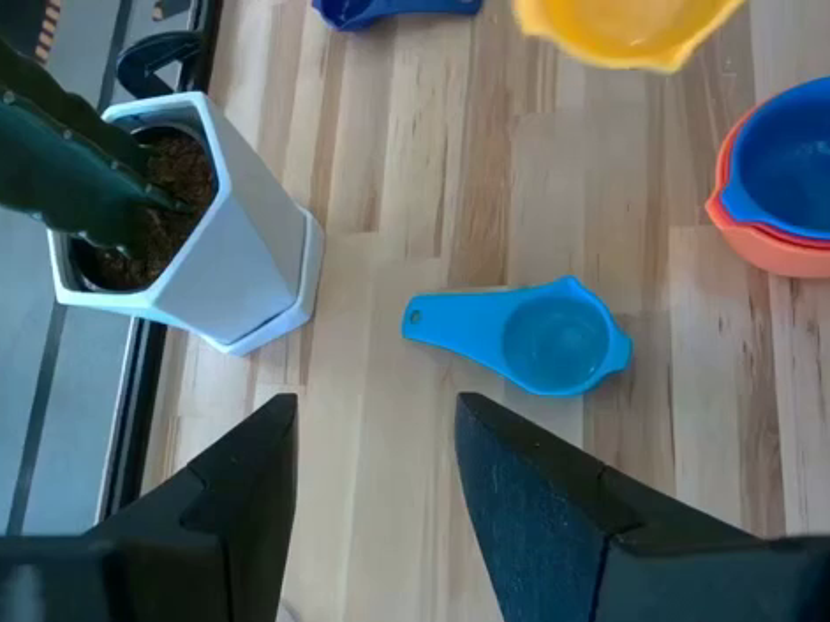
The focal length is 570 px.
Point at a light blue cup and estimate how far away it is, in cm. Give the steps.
Position in the image: (541, 333)
Endpoints: (510, 291), (522, 385)
Size in the image = sqrt((522 - 510)^2 + (385 - 291)^2) = 95 px
True size: about 5.4 cm
Depth = focal length * true size / size in the image = 570 * 5.4 / 95 = 32.4 cm
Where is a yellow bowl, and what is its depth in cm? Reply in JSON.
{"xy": [622, 34], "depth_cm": 20.3}
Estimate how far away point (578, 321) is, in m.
0.319
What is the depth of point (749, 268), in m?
0.297
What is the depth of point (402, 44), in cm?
43.9
